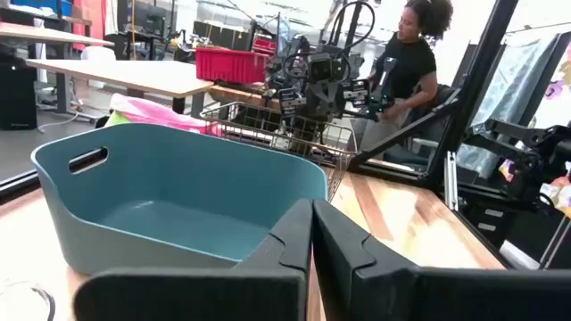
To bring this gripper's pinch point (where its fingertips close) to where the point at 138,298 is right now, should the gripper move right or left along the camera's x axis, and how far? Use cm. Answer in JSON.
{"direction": "left", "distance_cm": 2.8}

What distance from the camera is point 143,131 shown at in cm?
39.5

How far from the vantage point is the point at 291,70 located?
0.642 metres

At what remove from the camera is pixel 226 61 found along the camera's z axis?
2038 mm

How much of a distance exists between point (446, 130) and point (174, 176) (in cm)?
65.2

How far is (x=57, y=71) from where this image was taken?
138.7cm

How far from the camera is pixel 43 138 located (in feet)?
8.466

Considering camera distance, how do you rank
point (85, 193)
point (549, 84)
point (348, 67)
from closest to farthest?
point (85, 193)
point (348, 67)
point (549, 84)

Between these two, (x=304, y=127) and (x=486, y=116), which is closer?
(x=304, y=127)

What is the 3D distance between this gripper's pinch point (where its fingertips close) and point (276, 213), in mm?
310

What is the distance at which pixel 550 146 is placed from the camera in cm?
68.1

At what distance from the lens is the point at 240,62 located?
2.027 m

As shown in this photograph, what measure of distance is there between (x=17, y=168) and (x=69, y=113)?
4.802ft

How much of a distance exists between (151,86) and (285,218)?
5.004ft

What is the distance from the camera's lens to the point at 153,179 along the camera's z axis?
1.372 ft

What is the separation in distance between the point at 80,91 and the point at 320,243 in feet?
14.598

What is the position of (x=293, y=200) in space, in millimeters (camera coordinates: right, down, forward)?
(9, 51, 397)

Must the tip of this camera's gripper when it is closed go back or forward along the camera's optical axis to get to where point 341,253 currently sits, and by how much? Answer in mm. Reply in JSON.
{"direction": "back", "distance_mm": 42}

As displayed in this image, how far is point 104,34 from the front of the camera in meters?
4.598

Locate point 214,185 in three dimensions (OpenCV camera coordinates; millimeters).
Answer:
(-105, 33, 416)

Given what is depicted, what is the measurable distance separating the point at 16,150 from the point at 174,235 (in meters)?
2.786

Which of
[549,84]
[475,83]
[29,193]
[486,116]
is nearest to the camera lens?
[29,193]

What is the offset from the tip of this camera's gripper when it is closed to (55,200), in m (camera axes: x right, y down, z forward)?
(-0.209, 0.013, 0.135)

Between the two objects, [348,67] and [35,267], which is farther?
[348,67]

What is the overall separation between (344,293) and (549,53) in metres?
3.297

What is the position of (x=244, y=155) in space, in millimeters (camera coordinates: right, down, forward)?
(-60, -10, 401)
